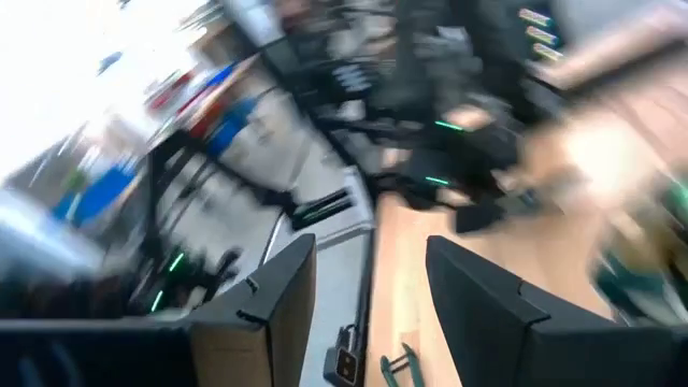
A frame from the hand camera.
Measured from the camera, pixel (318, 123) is 74.9 centimetres away.
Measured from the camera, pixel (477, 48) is 59.9 centimetres away.
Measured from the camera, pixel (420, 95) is 41.4 centimetres away.
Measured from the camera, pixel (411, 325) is 53.9 centimetres away.
